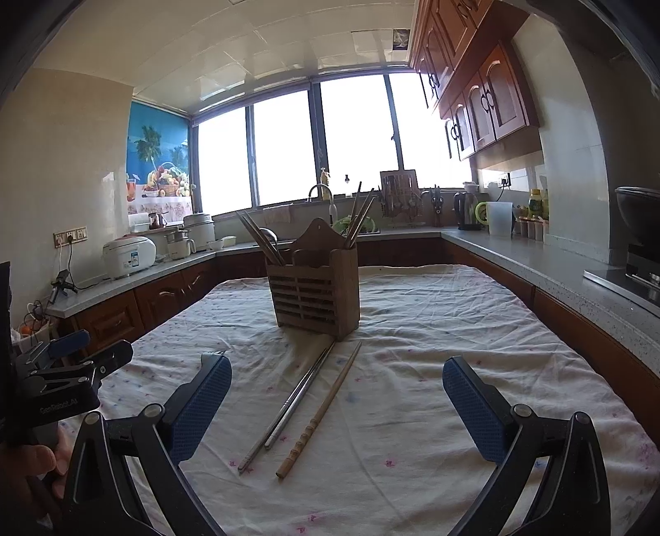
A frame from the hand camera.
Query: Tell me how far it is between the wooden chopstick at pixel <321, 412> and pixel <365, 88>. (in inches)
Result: 96.4
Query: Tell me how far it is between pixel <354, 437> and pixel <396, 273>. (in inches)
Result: 21.0
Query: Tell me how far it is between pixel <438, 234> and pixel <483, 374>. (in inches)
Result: 47.4
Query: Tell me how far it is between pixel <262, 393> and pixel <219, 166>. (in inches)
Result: 100.3
